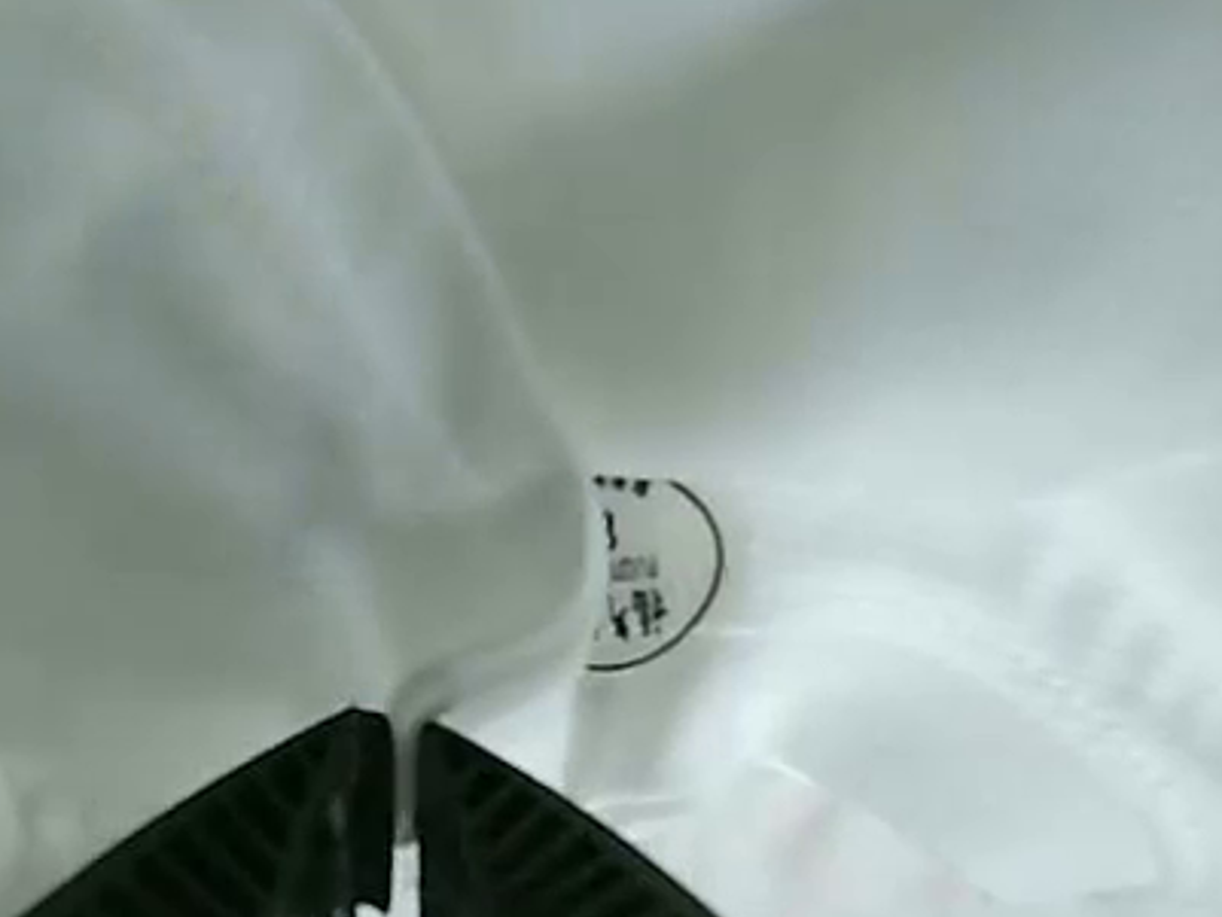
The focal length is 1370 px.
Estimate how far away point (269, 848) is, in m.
0.114
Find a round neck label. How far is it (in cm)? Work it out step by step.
Pixel: (653, 574)
Edge pixels: (609, 574), (722, 576)
Size in the image = sqrt((722 - 609)^2 + (576 - 574)^2) = 113 px
Actual size ≈ 1.3 cm
Depth = focal length * actual size / size in the image = 1370 * 1.3 / 113 = 15.8 cm
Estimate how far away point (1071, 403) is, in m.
0.144
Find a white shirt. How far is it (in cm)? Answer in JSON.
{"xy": [68, 297], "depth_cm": 13.9}
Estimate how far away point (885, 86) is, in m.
0.130
